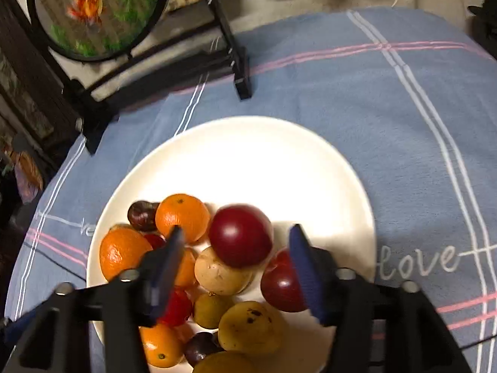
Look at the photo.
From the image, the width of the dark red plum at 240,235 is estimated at 3.8 cm.
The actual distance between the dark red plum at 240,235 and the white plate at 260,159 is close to 10.1 cm.
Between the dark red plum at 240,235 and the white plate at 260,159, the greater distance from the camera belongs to the white plate.
